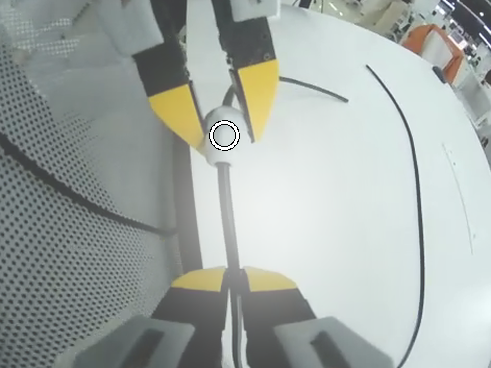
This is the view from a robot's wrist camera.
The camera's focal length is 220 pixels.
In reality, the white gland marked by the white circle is 2 centimeters wide.
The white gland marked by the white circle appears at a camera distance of 11 centimeters.
